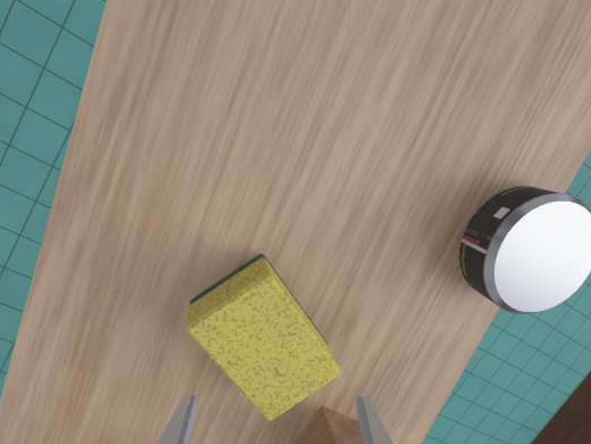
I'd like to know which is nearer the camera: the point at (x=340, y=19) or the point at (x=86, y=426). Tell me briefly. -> I'd say the point at (x=340, y=19).
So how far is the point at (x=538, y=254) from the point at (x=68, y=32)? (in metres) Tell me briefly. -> Somewhere around 0.298 m.
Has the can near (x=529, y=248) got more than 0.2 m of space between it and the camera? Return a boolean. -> True
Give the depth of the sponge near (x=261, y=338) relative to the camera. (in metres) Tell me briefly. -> It's roughly 0.218 m from the lens.
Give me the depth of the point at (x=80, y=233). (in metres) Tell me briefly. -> The camera is 0.214 m from the point at (x=80, y=233).
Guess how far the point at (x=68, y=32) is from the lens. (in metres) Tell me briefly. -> Approximately 0.188 m.
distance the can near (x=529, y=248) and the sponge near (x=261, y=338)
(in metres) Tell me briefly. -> My estimate is 0.177 m.
